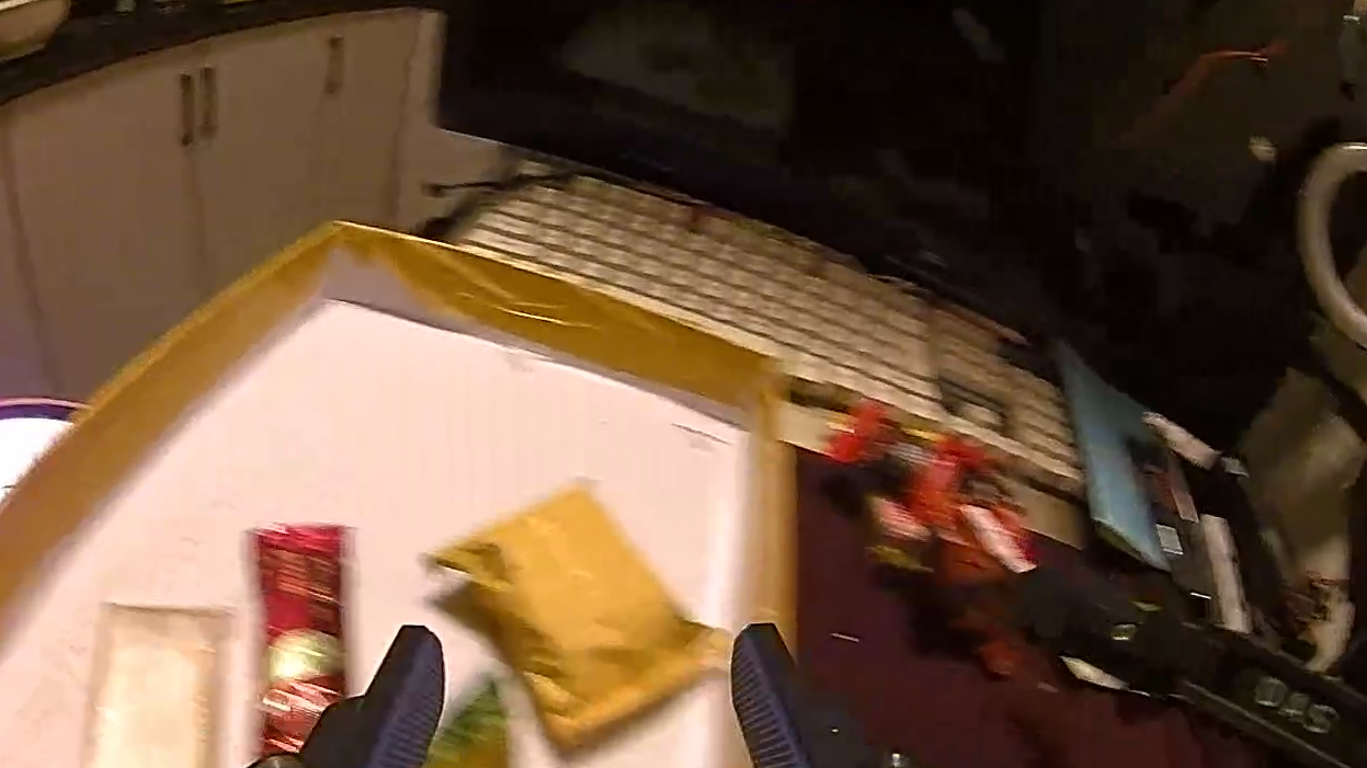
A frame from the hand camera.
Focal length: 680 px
1. Would the yellow pouch have to shift right in the image to move horizontally toward the pale flat packet at (160, 700)?
A) no
B) yes
A
2. Moving the yellow pouch only sideways to close the gap with the pale flat packet at (160, 700), does it go left or right?
A) left
B) right
A
